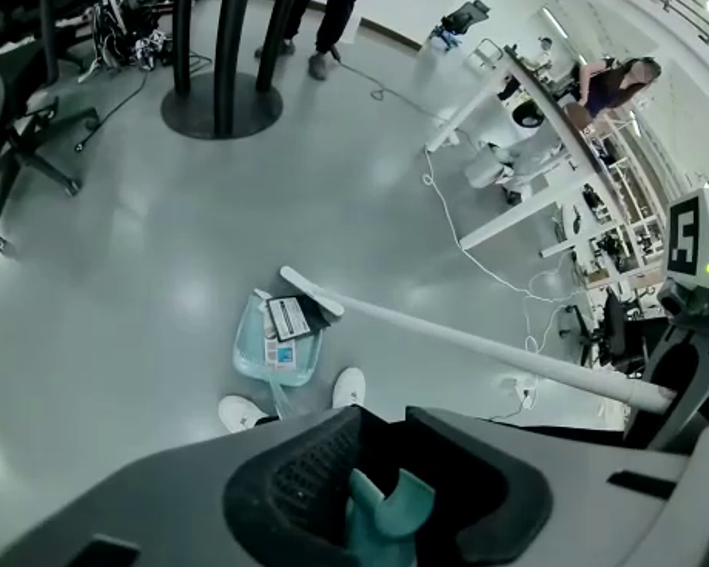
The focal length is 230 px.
The depth of the dustpan at x=270, y=348 is 0.69 m.
Relative to the camera, the spot at x=259, y=347 sits at a depth of 0.69 m.
From the dustpan at x=270, y=348 to the spot at x=490, y=312 it is 1.12 m.
Of the two, the spot at x=584, y=279 and the spot at x=281, y=108, the one nearest the camera is the spot at x=281, y=108.
Between the spot at x=577, y=213 and the spot at x=401, y=140, the lens is nearest to the spot at x=401, y=140.
Going straight from the spot at x=600, y=285 to the spot at x=259, y=347 covers 3.63 m.
From the viewpoint of this photo, the spot at x=600, y=285 is 1.99 m away.
The image puts the spot at x=490, y=312 at a depth of 1.15 m.
